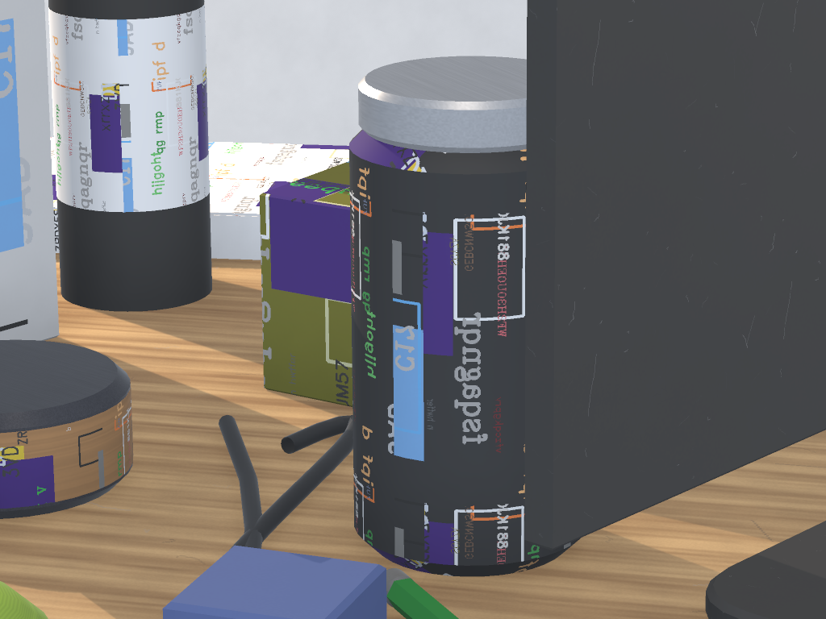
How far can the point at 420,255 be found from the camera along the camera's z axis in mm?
838

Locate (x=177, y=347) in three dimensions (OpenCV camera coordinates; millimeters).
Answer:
(-88, 14, 1087)

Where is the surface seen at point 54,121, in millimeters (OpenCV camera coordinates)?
(-139, -73, 1131)

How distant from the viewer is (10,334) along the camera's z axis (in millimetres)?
1082

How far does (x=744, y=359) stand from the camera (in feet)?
2.221

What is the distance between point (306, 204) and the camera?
1008 millimetres

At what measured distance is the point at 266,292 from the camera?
1027 millimetres

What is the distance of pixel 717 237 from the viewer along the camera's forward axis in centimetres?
65.9

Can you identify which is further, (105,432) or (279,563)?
(105,432)

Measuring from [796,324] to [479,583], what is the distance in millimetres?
203

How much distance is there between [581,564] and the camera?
878mm

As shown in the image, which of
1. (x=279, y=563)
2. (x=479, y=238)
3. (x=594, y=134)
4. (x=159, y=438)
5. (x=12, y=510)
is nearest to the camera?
(x=594, y=134)

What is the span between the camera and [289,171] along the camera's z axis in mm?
1263

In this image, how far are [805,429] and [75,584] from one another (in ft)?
0.851

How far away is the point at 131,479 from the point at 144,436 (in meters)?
0.043

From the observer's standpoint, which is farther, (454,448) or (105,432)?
(105,432)

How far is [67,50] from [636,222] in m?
0.514
